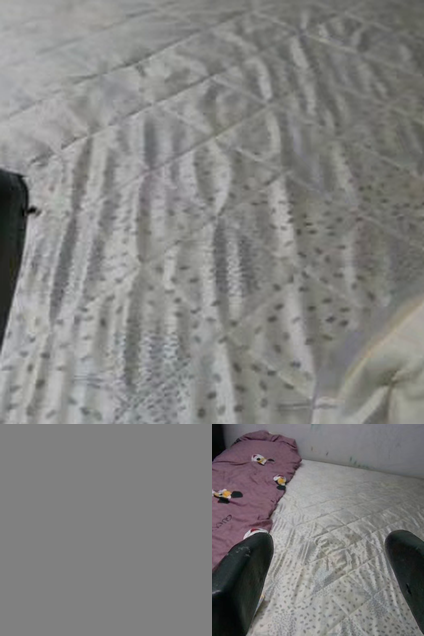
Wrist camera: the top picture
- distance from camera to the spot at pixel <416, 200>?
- about 0.668 meters
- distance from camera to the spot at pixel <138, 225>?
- about 0.632 meters
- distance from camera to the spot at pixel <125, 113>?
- about 0.765 meters
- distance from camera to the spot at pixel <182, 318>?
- about 0.553 meters
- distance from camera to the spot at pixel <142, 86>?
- about 0.810 meters
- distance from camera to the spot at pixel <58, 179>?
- about 0.677 meters
